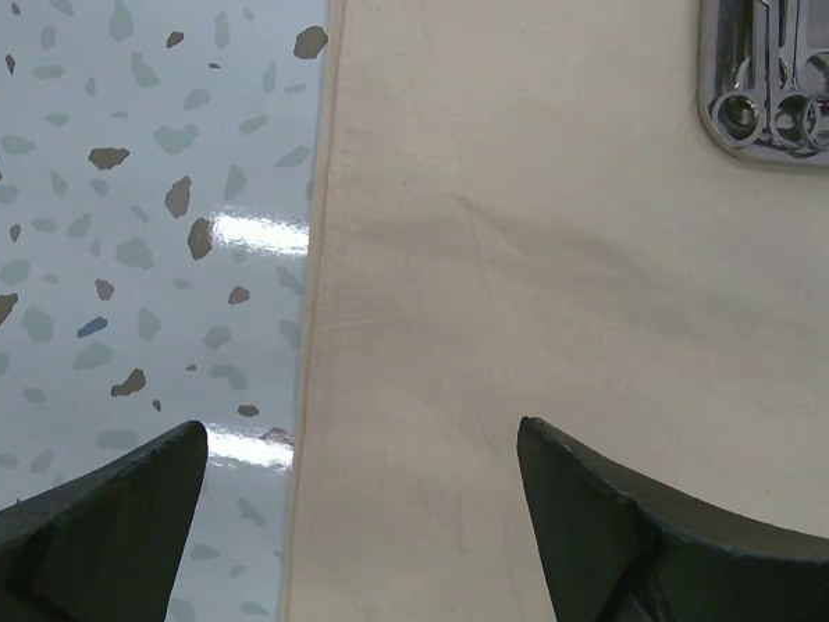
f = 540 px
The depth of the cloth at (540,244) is 274 millimetres.
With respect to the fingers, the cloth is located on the right.
